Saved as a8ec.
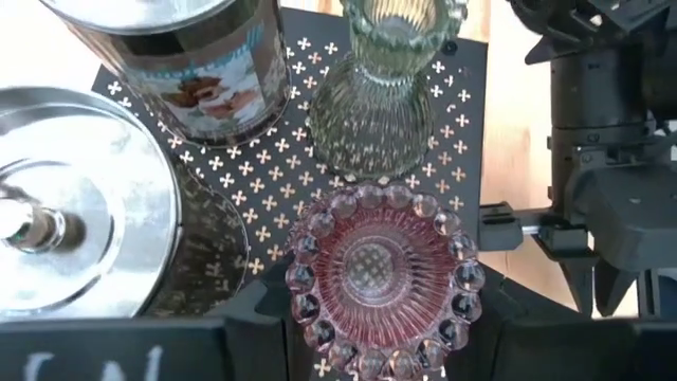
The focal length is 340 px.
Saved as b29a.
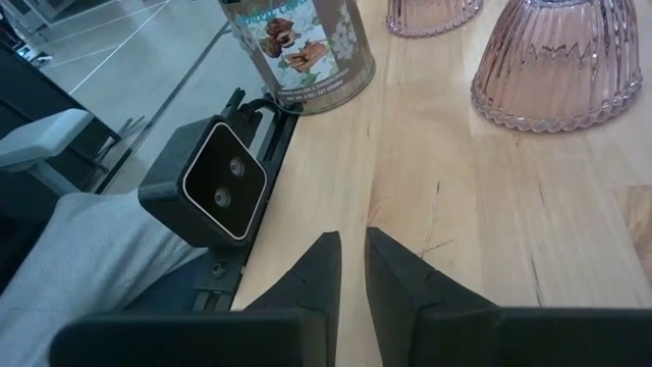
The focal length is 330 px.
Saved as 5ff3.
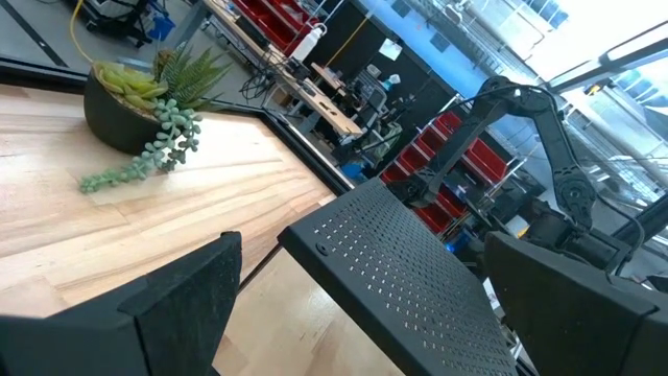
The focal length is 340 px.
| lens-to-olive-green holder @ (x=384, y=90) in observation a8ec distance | 14 centimetres |
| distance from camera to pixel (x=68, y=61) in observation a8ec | 33 centimetres |
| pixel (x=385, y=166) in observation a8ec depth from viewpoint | 17 centimetres |
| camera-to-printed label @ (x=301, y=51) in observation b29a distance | 19 centimetres |
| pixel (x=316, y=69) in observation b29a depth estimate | 20 centimetres |
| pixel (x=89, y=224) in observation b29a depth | 56 centimetres |
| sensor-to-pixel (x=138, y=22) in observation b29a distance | 376 centimetres |
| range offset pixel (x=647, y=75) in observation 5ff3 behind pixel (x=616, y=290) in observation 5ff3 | 354 centimetres |
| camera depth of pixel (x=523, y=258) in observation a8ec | 32 centimetres |
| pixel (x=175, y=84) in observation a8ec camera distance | 12 centimetres |
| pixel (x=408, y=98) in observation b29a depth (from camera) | 20 centimetres |
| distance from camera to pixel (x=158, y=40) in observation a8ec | 10 centimetres |
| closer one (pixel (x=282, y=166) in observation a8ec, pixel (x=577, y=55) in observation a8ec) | pixel (x=282, y=166) in observation a8ec |
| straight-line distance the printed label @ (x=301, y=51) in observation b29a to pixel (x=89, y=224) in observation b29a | 56 centimetres |
